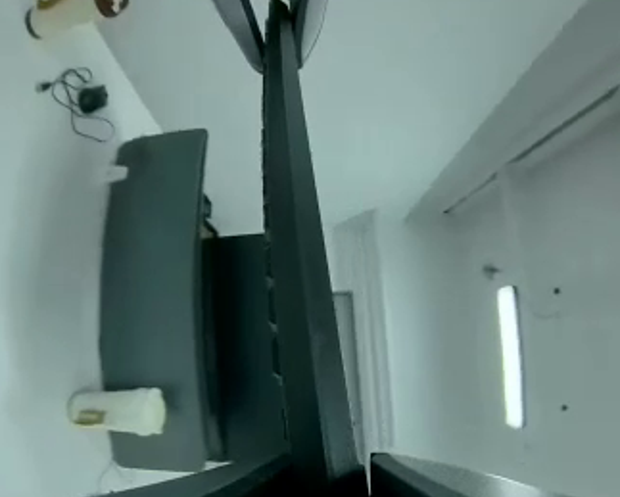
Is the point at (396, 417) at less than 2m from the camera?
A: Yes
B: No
B: No
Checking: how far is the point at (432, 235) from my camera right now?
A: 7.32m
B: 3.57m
B: 3.57m
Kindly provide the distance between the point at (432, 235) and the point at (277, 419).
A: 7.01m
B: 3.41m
B: 3.41m
